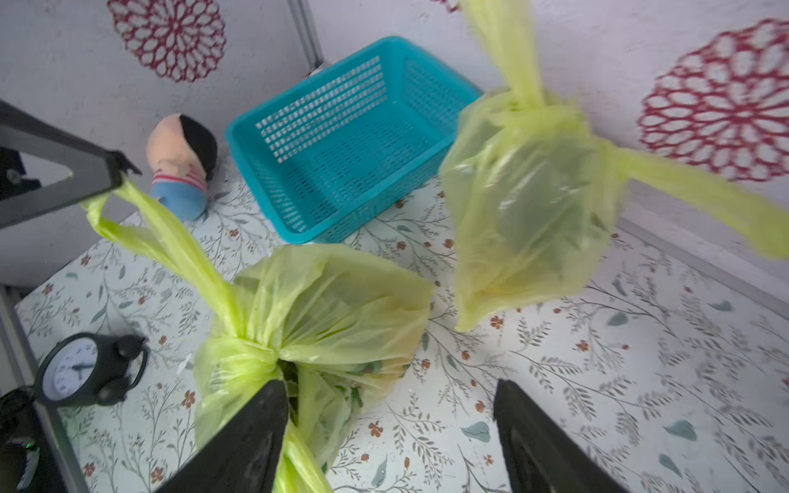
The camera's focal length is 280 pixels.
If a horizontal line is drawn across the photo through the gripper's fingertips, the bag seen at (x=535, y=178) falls above it.
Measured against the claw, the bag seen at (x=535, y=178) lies right.
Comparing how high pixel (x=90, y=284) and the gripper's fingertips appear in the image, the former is higher.
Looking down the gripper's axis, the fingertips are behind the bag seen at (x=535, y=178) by 15.0 centimetres.
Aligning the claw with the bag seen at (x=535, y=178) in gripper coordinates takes 11.0 centimetres to the right and 3.3 centimetres up.
